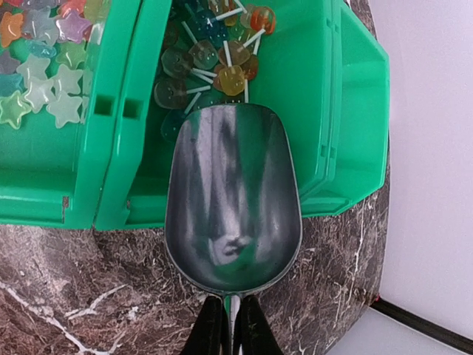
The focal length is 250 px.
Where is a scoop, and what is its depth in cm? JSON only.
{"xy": [233, 232], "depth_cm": 10.6}
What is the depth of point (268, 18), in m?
0.172
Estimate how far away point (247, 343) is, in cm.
6.1
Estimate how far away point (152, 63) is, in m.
0.078
